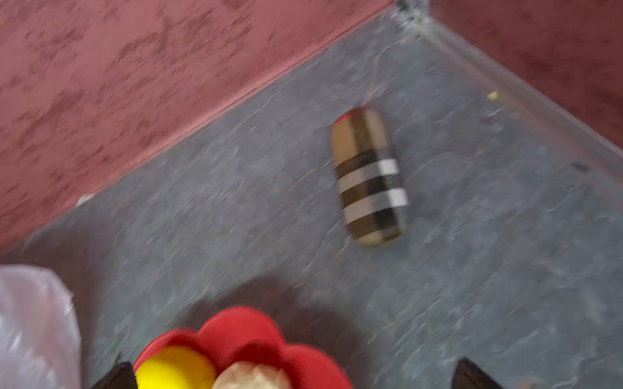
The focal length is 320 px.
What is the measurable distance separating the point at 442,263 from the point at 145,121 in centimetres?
46.0

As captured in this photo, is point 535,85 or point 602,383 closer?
point 602,383

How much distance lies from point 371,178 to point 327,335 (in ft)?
0.480

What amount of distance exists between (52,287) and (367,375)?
0.352 meters

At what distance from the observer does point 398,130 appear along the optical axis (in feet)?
1.286

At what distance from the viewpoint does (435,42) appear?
44.9 cm

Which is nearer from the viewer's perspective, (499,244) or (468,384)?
(468,384)

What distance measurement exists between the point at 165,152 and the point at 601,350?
1.789 feet

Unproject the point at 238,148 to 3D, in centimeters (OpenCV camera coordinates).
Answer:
(-10.8, -6.2, 46.4)

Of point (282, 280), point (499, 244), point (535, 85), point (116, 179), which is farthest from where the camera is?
point (116, 179)

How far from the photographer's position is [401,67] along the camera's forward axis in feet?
1.450

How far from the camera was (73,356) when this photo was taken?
0.342 meters

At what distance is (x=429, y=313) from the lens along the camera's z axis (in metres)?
0.284

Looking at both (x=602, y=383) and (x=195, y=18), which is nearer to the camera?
(x=602, y=383)

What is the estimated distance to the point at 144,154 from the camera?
0.530 meters

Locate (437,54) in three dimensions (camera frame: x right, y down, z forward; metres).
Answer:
(0.162, -0.169, 0.435)

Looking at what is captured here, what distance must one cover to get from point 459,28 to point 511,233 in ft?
0.986

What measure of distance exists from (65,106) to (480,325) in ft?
1.816

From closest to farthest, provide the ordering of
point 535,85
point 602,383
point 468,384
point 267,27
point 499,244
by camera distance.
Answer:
point 468,384 → point 602,383 → point 499,244 → point 535,85 → point 267,27

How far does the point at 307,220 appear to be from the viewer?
36.8cm

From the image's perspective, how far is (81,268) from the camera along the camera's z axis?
446 mm

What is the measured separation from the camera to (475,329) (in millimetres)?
269

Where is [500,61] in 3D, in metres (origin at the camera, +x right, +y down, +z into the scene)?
(0.238, -0.157, 0.432)
